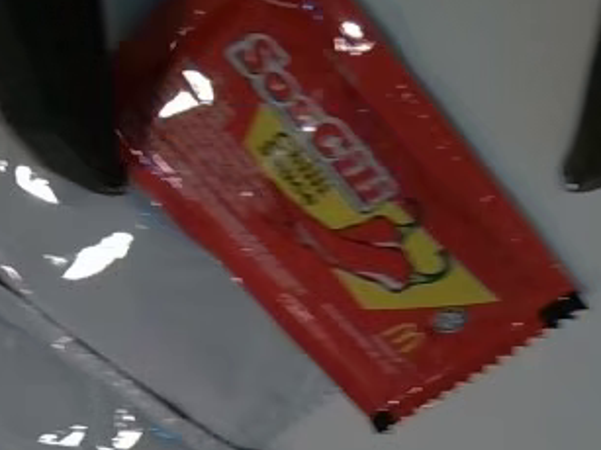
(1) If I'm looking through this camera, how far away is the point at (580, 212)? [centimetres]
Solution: 12.4
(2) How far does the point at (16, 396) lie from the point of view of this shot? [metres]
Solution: 0.144
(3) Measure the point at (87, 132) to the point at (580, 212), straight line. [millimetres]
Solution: 77
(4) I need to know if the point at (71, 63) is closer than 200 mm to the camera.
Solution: Yes
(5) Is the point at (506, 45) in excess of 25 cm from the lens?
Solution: No
